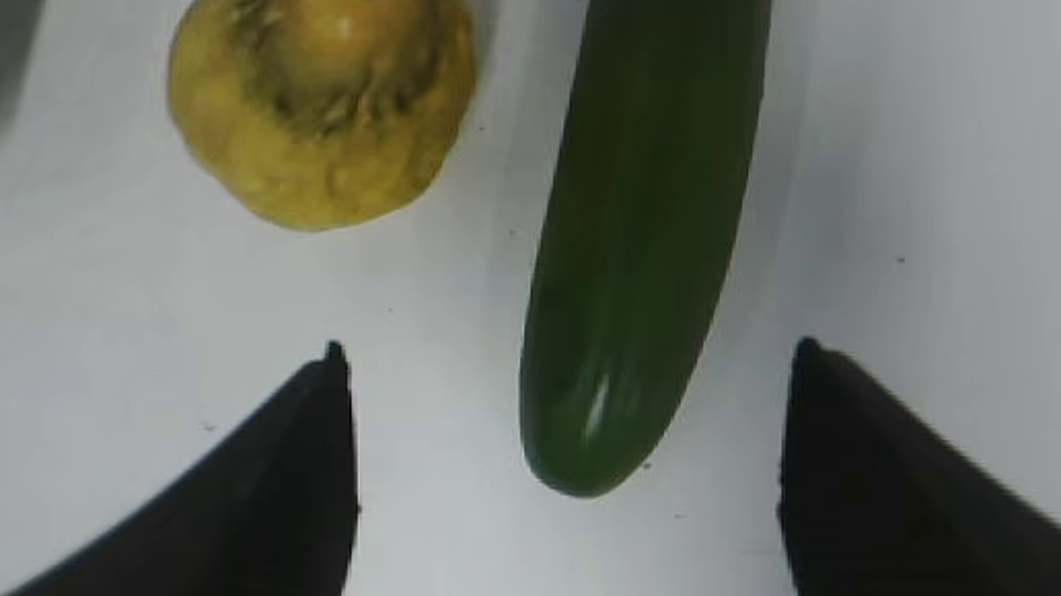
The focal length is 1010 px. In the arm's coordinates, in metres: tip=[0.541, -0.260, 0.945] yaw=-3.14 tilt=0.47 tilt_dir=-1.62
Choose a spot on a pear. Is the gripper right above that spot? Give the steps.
Pear: pixel (323, 75)
Where the gripper would land: (547, 333)
Gap right in the image: about -0.046 m
Gap up in the image: about 0.056 m
Image right, in the arm's axes = (cos(yaw), sin(yaw)) = (cos(-3.14), sin(-3.14)) = (-1.000, -0.002)
Image up, in the arm's axes = (-sin(yaw), cos(yaw)) = (0.002, -1.000)
Move = gap right * image right + gap up * image up = -0.046 * (-1.000, -0.002) + 0.056 * (0.002, -1.000) = (0.046, -0.056) m
Target = tip + move = (0.541, -0.260) + (0.046, -0.056) = (0.587, -0.316) m
Length of the move = sqrt(0.046^2 + (-0.056)^2) = 0.072 m
Lined up (within 0.02 m)? 0.072 >= 0.02, so no
